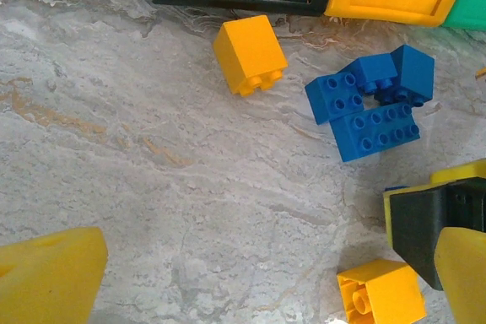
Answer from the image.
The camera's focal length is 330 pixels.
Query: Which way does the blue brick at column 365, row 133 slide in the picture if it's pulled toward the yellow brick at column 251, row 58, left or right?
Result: left
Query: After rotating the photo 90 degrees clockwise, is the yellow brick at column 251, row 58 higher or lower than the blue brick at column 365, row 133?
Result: higher
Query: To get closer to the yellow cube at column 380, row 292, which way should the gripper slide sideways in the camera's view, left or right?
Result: right
